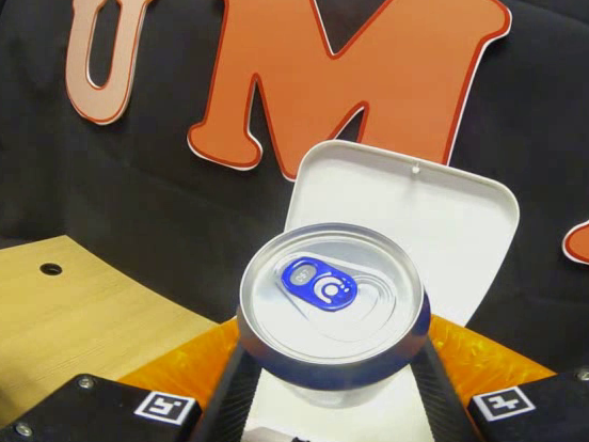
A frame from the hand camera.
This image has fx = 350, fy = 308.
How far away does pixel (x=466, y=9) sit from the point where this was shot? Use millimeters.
239
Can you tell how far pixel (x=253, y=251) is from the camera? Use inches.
18.9
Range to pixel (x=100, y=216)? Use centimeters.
62.4
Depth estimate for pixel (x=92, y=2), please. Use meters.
0.408
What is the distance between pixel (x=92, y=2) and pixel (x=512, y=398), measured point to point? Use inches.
28.5
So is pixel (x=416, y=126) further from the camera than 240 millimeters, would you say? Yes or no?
Yes
